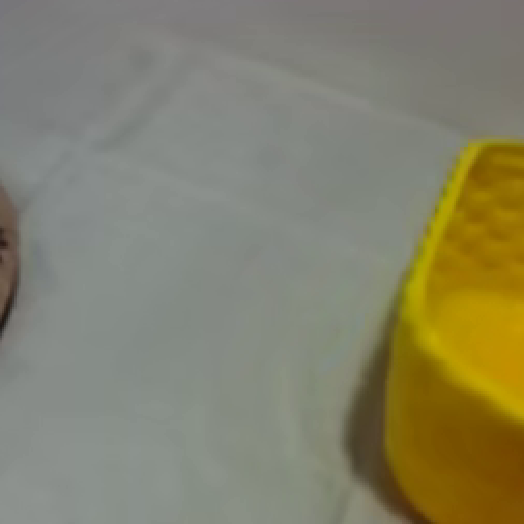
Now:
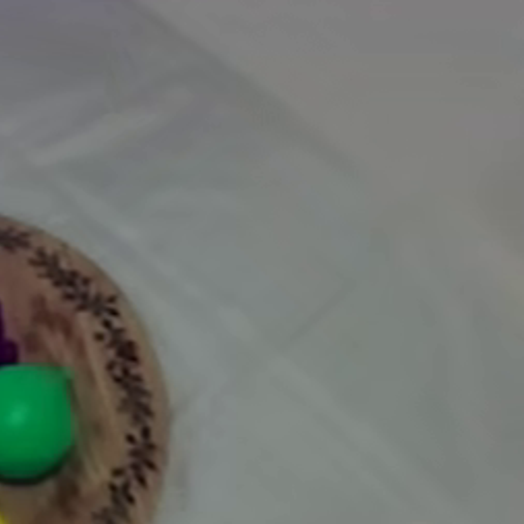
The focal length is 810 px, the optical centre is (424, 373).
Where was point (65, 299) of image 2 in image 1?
out of view
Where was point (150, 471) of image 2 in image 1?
[3, 248]
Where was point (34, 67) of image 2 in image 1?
out of view
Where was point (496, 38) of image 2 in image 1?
out of view
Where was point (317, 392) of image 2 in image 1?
[153, 168]
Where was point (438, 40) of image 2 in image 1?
out of view
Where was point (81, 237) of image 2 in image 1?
out of view
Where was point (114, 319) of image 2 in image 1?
out of view
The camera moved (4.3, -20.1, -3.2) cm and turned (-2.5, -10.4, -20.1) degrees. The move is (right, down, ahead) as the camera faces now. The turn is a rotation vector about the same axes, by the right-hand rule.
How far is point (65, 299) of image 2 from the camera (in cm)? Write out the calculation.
Match in image 1: out of view, so can't triangulate
Depth ≈ 48.1 cm
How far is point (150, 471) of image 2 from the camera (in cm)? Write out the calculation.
Match in image 1: (3, 248)
Lens distortion: too large to triangulate
Depth ≈ 44.7 cm
